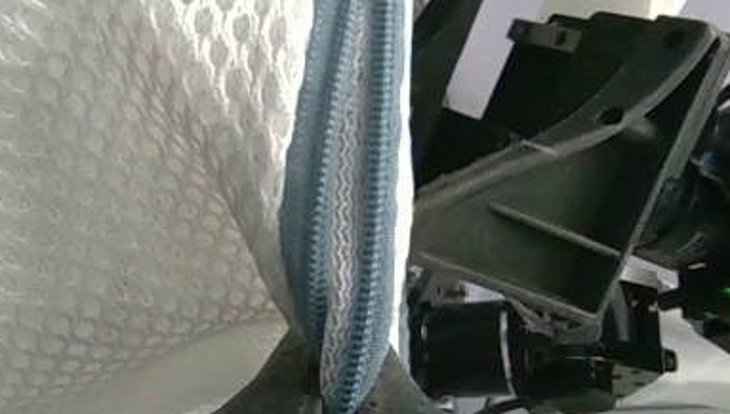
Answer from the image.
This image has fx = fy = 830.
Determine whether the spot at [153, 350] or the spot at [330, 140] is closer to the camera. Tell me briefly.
Looks like the spot at [330, 140].
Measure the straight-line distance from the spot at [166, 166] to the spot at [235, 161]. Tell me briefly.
Approximately 0.02 m.
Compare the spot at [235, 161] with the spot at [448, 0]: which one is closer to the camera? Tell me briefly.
It's the spot at [235, 161].
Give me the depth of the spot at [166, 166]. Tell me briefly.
0.13 m.
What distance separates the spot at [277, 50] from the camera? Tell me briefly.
Its depth is about 0.11 m.
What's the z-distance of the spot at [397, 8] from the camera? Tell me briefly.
The depth is 0.11 m.
